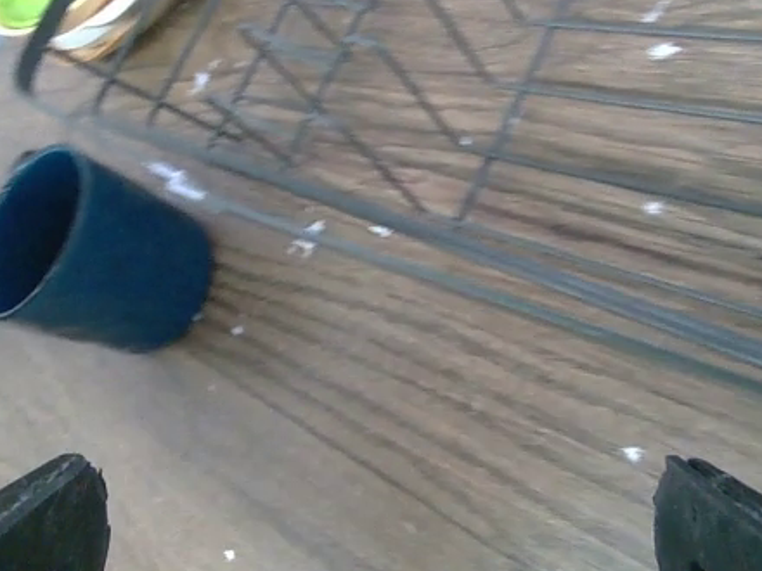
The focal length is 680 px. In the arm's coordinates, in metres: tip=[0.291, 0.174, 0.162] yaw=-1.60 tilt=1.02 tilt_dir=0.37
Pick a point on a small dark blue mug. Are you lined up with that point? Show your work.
Small dark blue mug: at (83, 258)
Going straight down, the gripper lands at: (639, 548)
Gap right in the picture ≈ -0.195 m
Gap up in the picture ≈ 0.115 m
Picture right, in the arm's axes = (cos(yaw), sin(yaw)) = (cos(-1.60), sin(-1.60)) = (-0.029, -1.000)
Picture up, in the arm's axes = (-sin(yaw), cos(yaw)) = (1.000, -0.029)
Move = gap right · picture right + gap up · picture up = -0.195 · (-0.029, -1.000) + 0.115 · (1.000, -0.029) = (0.121, 0.192) m
Target = tip + move = (0.291, 0.174) + (0.121, 0.192) = (0.412, 0.366) m
Length of the move = √(0.121² + 0.192²) = 0.227 m
Lined up (within 0.02 m)? 0.227 ≥ 0.02, so no
